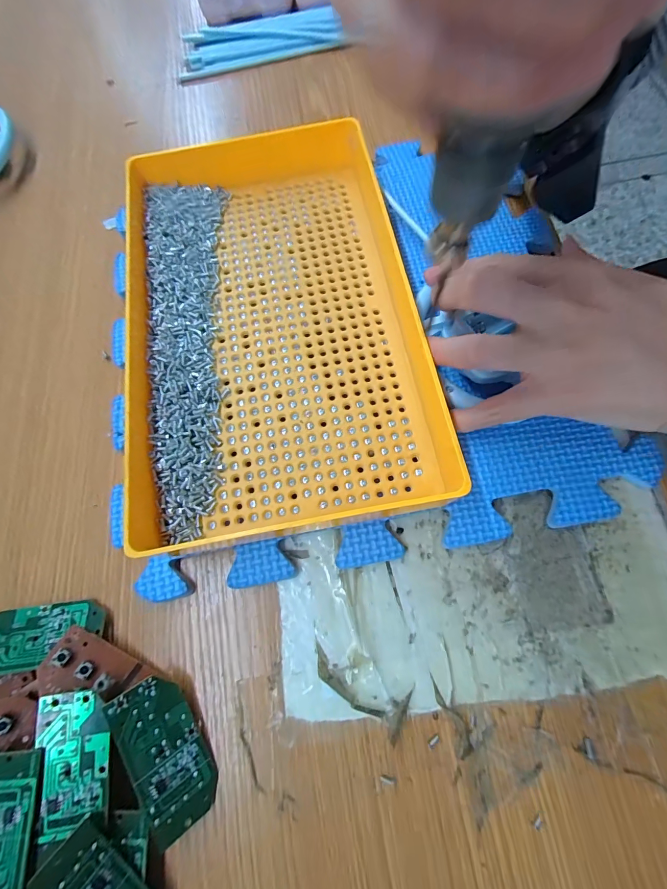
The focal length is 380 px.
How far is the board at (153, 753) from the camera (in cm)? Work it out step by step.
Edges: (134, 685), (193, 825)
Real size ≈ 6.6 cm
Size in the image = √((193 - 134)² + (825 - 685)²) = 152 px
Depth = focal length · real size / size in the image = 380 · 6.6 / 152 = 16.5 cm
